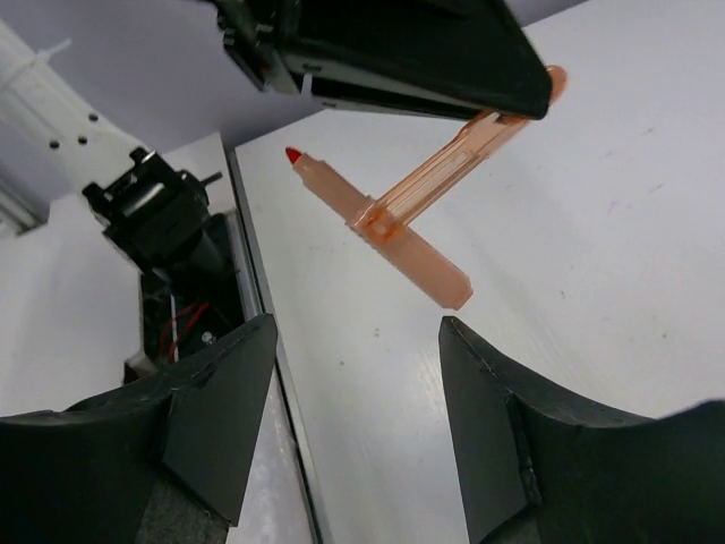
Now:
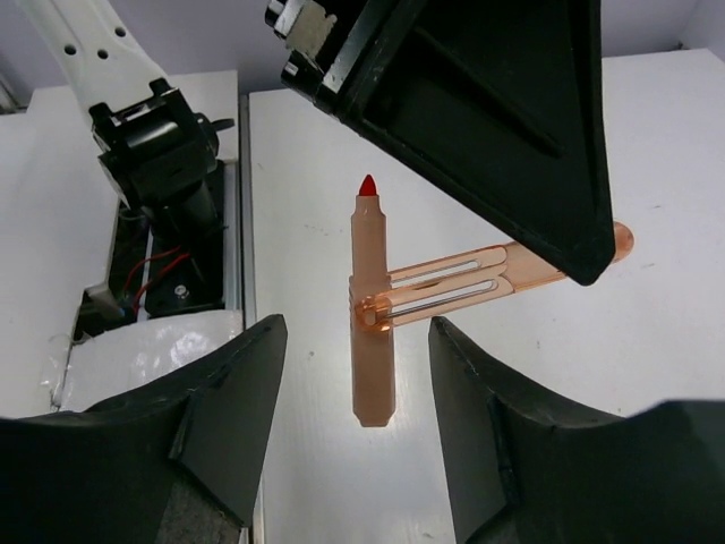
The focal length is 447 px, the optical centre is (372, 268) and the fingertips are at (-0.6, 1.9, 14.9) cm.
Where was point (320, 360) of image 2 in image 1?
[351, 368]
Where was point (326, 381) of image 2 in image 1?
[361, 385]
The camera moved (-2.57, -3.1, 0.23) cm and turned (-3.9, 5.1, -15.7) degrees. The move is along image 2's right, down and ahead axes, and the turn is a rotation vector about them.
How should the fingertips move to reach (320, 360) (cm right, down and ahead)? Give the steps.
In image 1: (351, 368)
Lens distortion: small
With the camera's turn undone = (351, 368) rotated by (3.9, -5.1, 15.7) degrees = (290, 323)
Parallax in y = 323 - 360 = -37 px
Pixels from centre = 323 - 268 = 55 px
Depth = (focal length * move down - pixels from centre * move ahead) / parallax = (447 * (-3.1) - 55 * 0.23) / (-37) = (-1385.7 - 12.65) / (-37) = -1398.35 / (-37) = 37.8 cm
Right of the camera = (x - centre x) * depth / focal length = (320 - 372) * 37.8 / 447 = -4.4 cm
Down from the camera = (y - centre y) * depth / focal length = (360 - 268) * 37.8 / 447 = 7.8 cm
From the fingertips = (right, down, depth) - fingertips = (-4.4, 7.8, 37.8) - (-0.6, 1.9, 14.9) = (-3.8, 5.9, 22.9) cm
Is that point where the fingertips would close? no
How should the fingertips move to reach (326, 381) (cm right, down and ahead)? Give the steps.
In image 1: (361, 385)
Lens distortion: small
With the camera's turn undone = (361, 385) rotated by (3.9, -5.1, 15.7) degrees = (295, 342)
Parallax in y = 342 - 381 = -39 px
Pixels from centre = 342 - 268 = 74 px
Depth = (focal length * move down - pixels from centre * move ahead) / parallax = (447 * (-3.1) - 74 * 0.23) / (-39) = (-1385.7 - 17.02) / (-39) = -1402.72 / (-39) = 36.0 cm
Right of the camera = (x - centre x) * depth / focal length = (326 - 372) * 36.0 / 447 = -3.7 cm
Down from the camera = (y - centre y) * depth / focal length = (381 - 268) * 36.0 / 447 = 9.1 cm
From the fingertips = (right, down, depth) - fingertips = (-3.7, 9.1, 36.0) - (-0.6, 1.9, 14.9) = (-3.1, 7.2, 21.1) cm
Is that point where the fingertips would close? no
